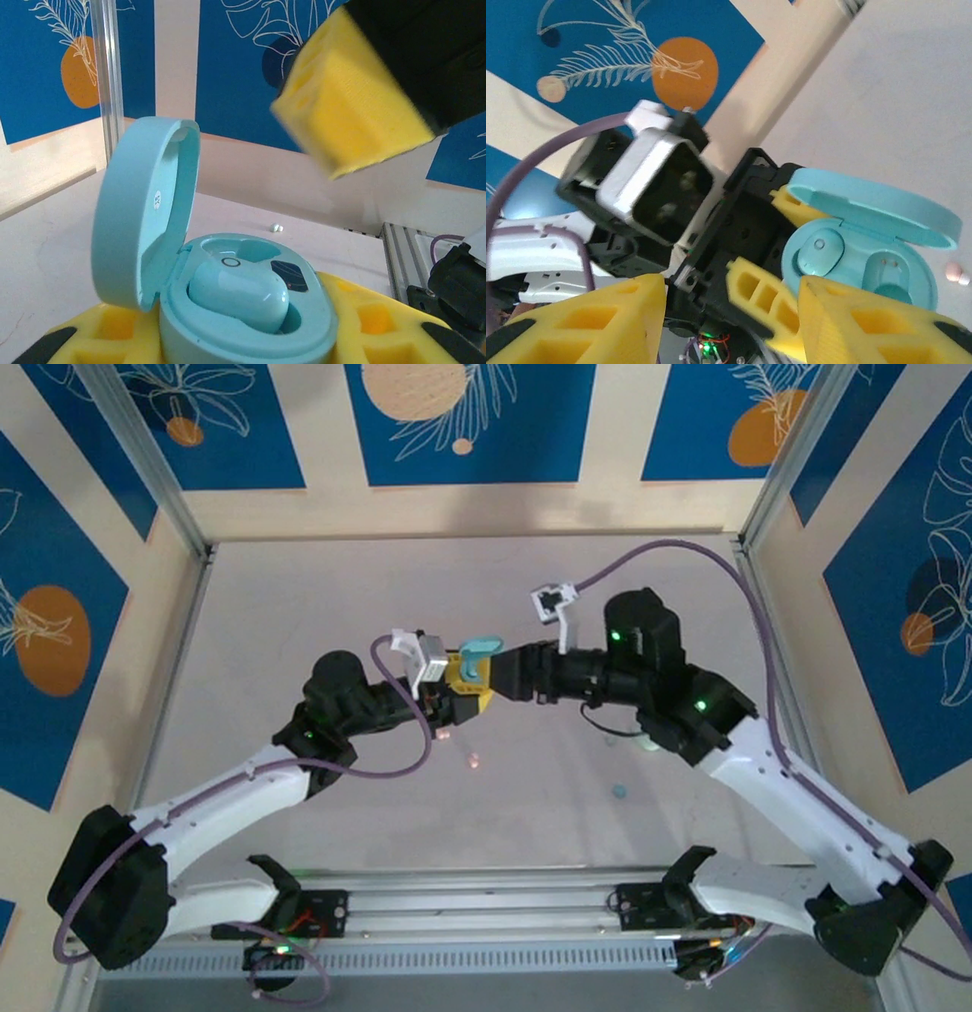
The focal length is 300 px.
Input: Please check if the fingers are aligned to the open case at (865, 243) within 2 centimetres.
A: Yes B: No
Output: B
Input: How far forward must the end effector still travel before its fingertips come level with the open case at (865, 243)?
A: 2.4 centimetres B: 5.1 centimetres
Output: A
